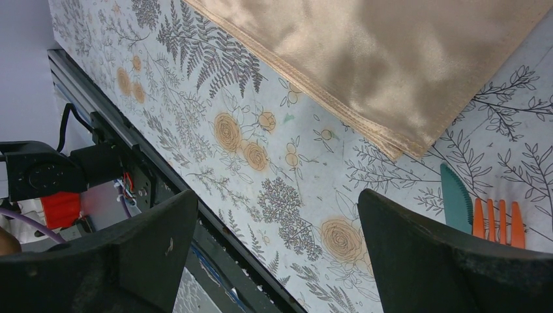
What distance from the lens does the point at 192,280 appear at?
44.6 cm

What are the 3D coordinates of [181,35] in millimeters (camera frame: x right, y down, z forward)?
(-97, -123, 278)

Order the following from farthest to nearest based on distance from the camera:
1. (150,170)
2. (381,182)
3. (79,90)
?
(79,90)
(150,170)
(381,182)

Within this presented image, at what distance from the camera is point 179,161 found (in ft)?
1.177

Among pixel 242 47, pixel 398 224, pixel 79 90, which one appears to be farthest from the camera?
pixel 79 90

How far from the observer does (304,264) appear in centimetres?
26.7

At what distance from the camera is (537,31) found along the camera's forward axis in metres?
0.123

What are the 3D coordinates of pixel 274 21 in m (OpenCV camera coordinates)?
(-0.004, -0.101, 0.204)

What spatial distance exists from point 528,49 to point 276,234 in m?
0.228

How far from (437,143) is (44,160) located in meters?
0.449

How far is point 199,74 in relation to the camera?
28.0 cm

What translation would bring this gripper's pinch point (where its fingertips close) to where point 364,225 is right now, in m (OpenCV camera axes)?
(0.043, 0.015, -0.009)

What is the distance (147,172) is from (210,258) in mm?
159

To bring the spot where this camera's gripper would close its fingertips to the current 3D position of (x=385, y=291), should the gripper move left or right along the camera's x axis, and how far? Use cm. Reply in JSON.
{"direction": "right", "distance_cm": 4.3}

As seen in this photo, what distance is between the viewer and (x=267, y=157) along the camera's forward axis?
255 mm

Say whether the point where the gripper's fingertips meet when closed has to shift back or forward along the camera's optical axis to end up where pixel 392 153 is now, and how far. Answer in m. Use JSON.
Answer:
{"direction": "forward", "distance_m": 0.030}

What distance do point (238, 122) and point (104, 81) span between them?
300 millimetres

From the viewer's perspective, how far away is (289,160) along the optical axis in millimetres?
239

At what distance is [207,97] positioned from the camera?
0.283 m

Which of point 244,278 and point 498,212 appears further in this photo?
point 244,278

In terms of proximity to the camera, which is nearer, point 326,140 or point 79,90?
point 326,140

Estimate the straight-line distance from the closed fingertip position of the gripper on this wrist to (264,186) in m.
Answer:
0.121

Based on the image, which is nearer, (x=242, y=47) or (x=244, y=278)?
(x=242, y=47)

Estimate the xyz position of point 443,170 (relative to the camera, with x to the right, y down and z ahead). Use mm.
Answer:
(96, 6, 163)

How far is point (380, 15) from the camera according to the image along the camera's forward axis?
160 mm

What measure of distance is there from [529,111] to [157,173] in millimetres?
410

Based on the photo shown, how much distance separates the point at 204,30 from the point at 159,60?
92 millimetres
